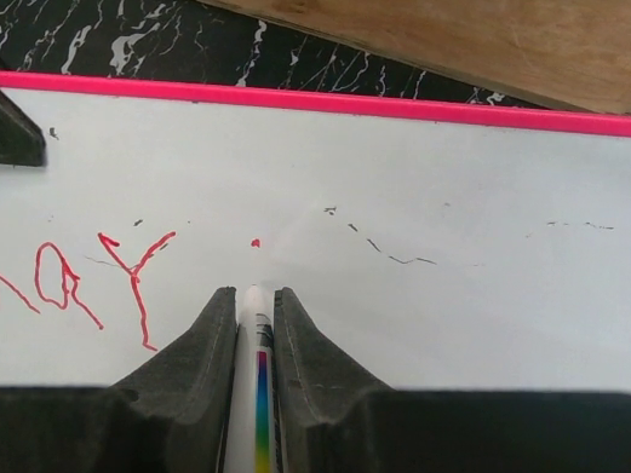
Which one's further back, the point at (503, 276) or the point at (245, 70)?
the point at (245, 70)
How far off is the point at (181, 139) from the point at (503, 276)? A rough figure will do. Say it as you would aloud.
twelve centimetres
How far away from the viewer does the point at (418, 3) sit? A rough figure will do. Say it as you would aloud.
thirty-nine centimetres
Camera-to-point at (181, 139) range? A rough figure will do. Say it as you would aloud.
eighteen centimetres
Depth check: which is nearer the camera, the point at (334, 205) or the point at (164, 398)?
the point at (164, 398)
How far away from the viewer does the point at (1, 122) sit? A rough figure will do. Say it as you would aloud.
nineteen centimetres
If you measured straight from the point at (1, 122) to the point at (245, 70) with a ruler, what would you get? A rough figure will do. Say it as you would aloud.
twenty-six centimetres
